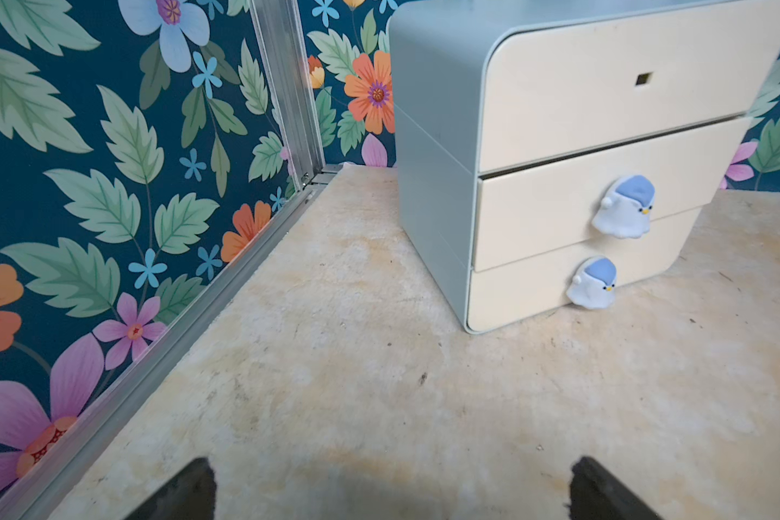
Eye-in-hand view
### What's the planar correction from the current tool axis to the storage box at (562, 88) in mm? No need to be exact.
Right by 70 mm / up by 82 mm.

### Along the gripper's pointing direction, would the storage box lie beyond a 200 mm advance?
No.

